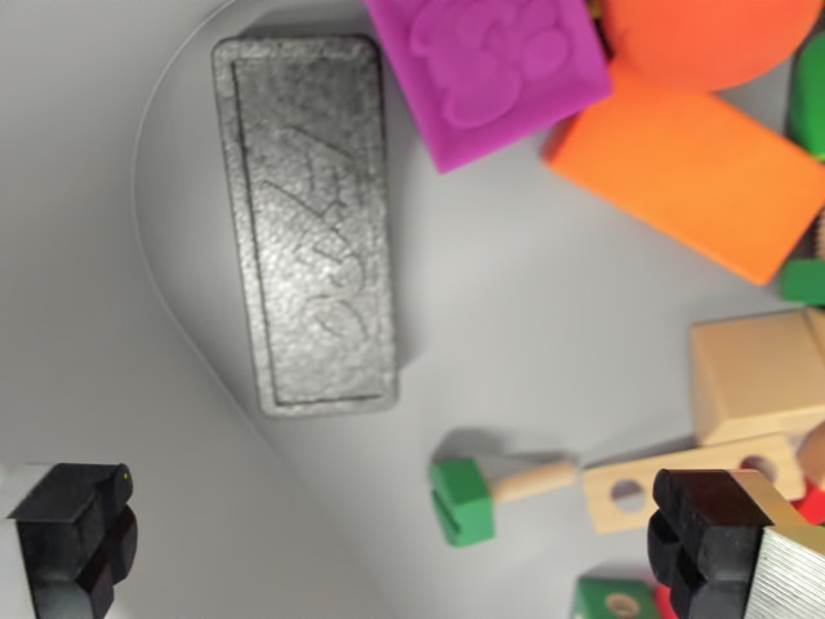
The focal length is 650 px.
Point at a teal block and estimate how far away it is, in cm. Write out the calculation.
Location: (600, 599)
Endpoints: (575, 598), (652, 598)
Apparent size = 652 − 575 = 77 px
Physical size ≈ 3.3 cm
Distance = focal length × physical size ÷ apparent size = 650 × 3.3 ÷ 77 = 27.9 cm
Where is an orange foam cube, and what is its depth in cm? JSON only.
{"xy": [677, 157], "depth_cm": 21.9}
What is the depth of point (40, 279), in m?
0.176
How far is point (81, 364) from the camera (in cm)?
18.3
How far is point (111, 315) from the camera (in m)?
0.202
